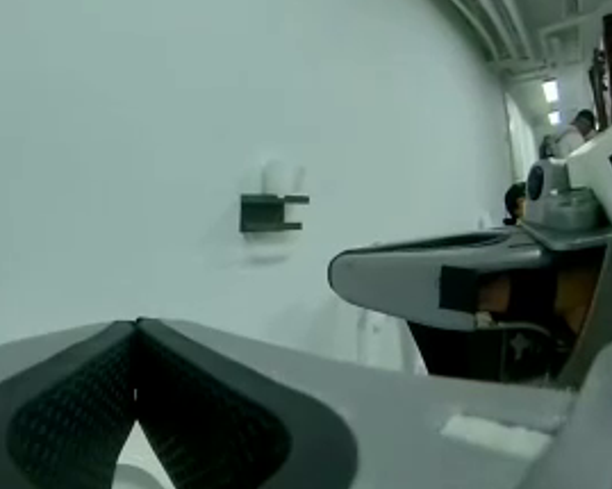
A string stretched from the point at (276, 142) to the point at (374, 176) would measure 592 mm.
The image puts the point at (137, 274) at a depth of 691 mm.
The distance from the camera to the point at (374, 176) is 1472 mm.
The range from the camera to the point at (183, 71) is 722 mm.
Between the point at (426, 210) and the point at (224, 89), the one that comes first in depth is the point at (224, 89).
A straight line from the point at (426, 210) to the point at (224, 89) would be 1411 mm long.
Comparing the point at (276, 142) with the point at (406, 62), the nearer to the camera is the point at (276, 142).
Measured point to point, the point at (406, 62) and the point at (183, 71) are 1451 mm apart.
